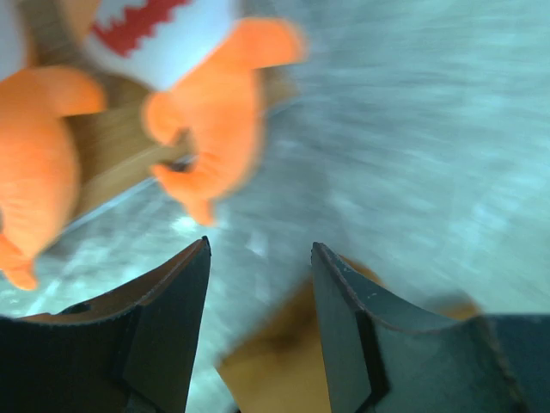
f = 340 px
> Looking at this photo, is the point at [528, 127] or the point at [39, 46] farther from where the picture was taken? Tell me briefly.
The point at [528, 127] is the more distant one.
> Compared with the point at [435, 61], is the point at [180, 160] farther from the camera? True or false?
false
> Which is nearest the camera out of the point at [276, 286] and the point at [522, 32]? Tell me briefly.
Going with the point at [276, 286].
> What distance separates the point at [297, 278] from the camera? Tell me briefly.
30.0 centimetres from the camera.
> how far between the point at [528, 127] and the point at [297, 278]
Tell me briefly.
28.6 centimetres or so.
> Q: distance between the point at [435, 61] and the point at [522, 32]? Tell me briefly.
Approximately 10.8 centimetres.
